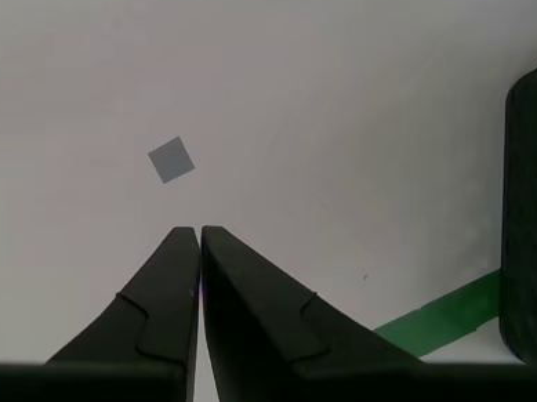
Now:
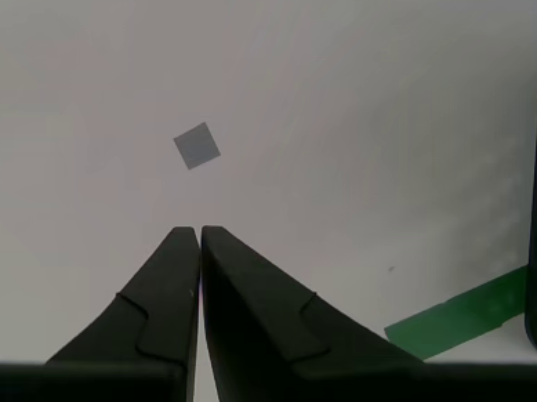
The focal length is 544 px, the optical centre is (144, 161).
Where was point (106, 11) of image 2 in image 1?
[80, 29]
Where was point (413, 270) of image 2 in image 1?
[388, 277]
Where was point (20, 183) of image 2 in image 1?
out of view
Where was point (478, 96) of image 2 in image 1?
[446, 103]
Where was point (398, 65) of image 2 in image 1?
[367, 75]
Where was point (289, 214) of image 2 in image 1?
[264, 225]
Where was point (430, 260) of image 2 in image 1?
[404, 267]
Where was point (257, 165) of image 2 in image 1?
[232, 177]
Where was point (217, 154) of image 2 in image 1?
[191, 167]
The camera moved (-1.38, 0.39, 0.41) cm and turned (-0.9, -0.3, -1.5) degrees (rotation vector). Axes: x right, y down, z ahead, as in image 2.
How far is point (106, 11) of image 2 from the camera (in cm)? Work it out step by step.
Same point in image 1: (80, 29)
Lens distortion: small
With the camera's turn undone = (80, 29) rotated by (0.9, 0.3, 1.5) degrees = (86, 18)
Disparity in x = 86 − 106 = -20 px
Pixels from centre = 86 − 144 = -58 px
Depth = (focal length × move right − pixels from centre × move ahead) / disparity = (544 × (-1.38) − (-58) × 0.41) / (-20) = (-750.72 − (-23.78)) / (-20) = -726.94 / (-20) = 36.3 cm
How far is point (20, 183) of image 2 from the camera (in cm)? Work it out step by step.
Same point in image 1: out of view, so can't triangulate
Depth by eye ≈ 35.7 cm
